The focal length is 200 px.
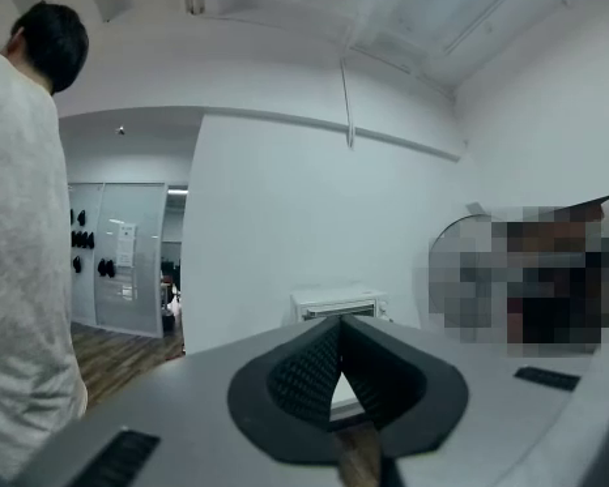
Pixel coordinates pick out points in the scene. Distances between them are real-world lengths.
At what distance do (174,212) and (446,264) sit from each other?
3.764 meters

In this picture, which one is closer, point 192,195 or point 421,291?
point 192,195

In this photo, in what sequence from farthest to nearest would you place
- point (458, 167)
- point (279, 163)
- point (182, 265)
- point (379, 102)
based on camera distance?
point (458, 167)
point (379, 102)
point (279, 163)
point (182, 265)

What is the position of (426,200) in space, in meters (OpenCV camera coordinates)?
(0.977, -0.330, 1.363)

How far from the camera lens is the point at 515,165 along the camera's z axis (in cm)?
96.7

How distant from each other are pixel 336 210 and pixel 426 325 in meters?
1.109

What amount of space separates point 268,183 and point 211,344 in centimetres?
97.1

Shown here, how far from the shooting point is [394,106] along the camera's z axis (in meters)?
1.313

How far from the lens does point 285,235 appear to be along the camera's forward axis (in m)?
1.144

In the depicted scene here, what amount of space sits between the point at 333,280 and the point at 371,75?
1.764 metres

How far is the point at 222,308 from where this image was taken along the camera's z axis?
105.7cm

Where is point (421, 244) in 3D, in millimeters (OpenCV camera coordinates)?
(871, 29, 1322)

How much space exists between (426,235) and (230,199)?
1.399m

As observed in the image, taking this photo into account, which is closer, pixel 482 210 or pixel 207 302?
pixel 207 302

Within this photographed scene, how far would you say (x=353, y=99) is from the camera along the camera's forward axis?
1.238 meters

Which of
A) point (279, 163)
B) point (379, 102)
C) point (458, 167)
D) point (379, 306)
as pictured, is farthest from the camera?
point (458, 167)

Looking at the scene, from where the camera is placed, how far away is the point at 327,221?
1.196 metres

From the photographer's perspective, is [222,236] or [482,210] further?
[482,210]

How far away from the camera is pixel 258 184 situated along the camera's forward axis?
1.131 meters

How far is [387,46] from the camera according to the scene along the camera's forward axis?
1.225 m

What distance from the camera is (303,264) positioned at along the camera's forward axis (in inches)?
45.45

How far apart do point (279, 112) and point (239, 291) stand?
1129 millimetres

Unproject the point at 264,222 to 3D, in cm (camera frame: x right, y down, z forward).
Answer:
(-23.0, -11.7, 112.7)
